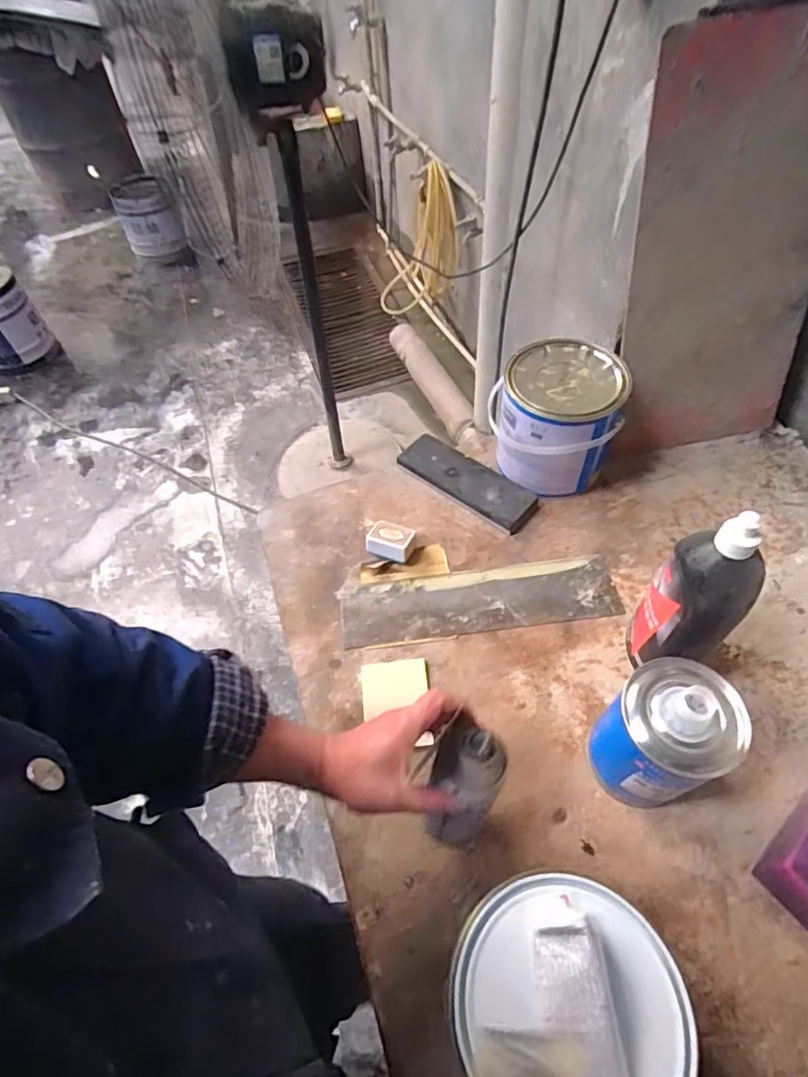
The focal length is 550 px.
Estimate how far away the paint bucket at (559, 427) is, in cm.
75.8
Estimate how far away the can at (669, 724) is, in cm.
50.7
